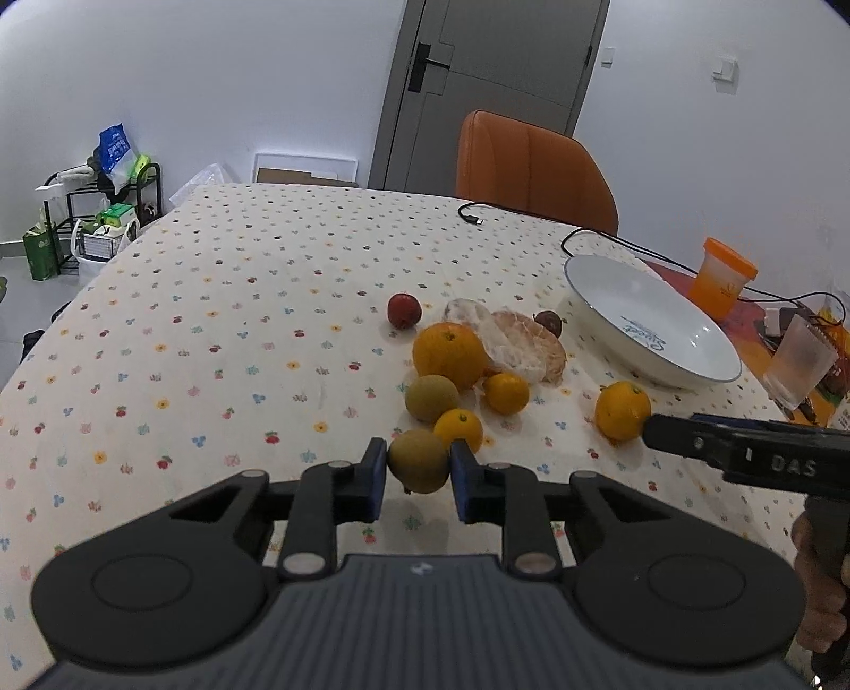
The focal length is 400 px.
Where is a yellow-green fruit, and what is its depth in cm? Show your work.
Position in the image: (432, 394)
Endpoints: (408, 411), (452, 383)
Size in pixels = √((452 - 408)² + (411 - 383)²) = 52 px
Actual size ≈ 2.7 cm
Distance = focal length · actual size / size in pixels = 400 · 2.7 / 52 = 20.8 cm
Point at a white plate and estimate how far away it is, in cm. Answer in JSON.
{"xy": [632, 312], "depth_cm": 38.0}
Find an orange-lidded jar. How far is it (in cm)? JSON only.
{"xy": [724, 274], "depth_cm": 44.9}
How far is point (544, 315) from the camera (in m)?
0.296
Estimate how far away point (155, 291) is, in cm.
24.9
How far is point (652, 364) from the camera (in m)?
0.263
